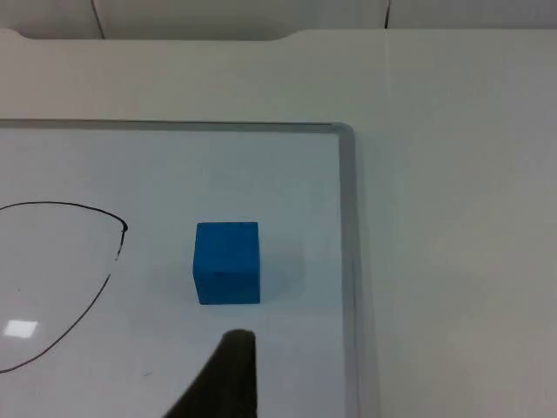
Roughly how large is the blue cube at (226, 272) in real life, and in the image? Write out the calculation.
Actual span ~ 6.6 cm
Endpoints: (226, 222), (226, 303)
Apparent span = 303 - 222 = 81 px
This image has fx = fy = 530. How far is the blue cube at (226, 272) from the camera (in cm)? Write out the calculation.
Depth = focal length * actual span / apparent span = 530 * 6.6 / 81 = 43.2 cm
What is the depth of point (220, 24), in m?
0.725
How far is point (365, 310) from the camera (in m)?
0.424
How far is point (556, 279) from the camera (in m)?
0.433
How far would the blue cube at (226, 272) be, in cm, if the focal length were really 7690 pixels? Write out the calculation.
Depth = focal length * actual span / apparent span = 7690 * 6.6 / 81 = 626.6 cm
